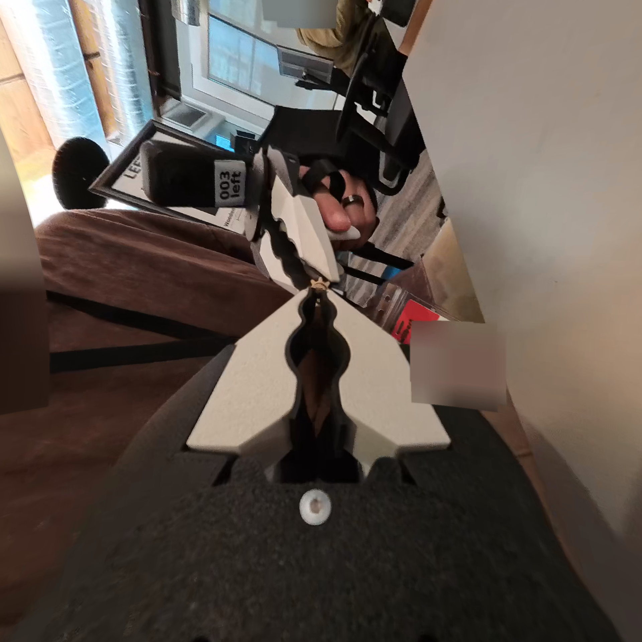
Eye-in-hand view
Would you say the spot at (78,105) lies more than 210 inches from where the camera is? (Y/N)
N.
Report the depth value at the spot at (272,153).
Roughly 8.1 inches.
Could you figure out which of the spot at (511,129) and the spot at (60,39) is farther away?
The spot at (60,39).
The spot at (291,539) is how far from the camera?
Roughly 1.8 inches.
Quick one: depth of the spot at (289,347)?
Roughly 3.7 inches.
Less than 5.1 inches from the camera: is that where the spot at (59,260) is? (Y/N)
N.
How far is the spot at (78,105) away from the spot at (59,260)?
Roughly 127.4 inches.
